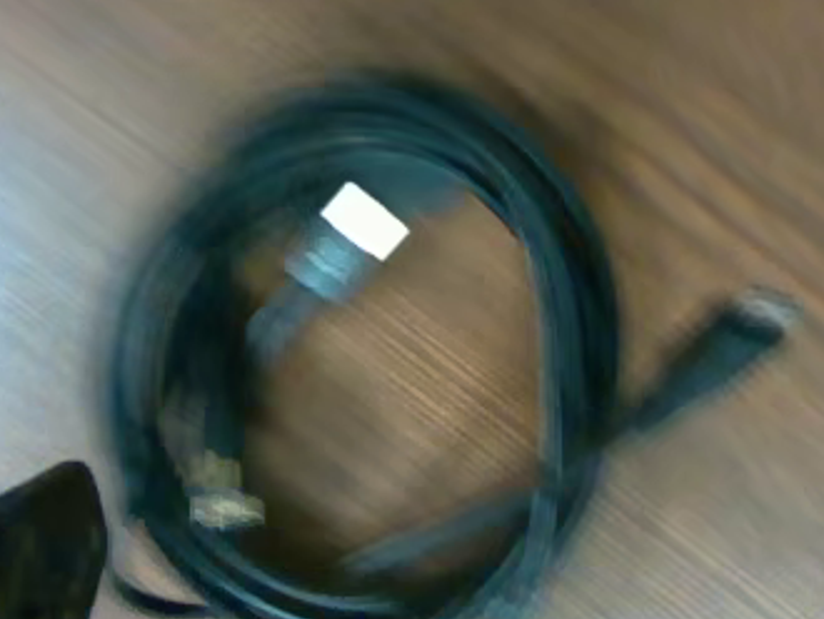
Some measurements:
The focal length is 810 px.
1. How far ahead, along the approach direction, is the small plug @ <770, 308> from the gripper fingers? Reply in plain English.
0.119 m from the fingertips.
2. is the small plug @ <770, 308> more right than the gripper fingers
(Y/N)
Y.
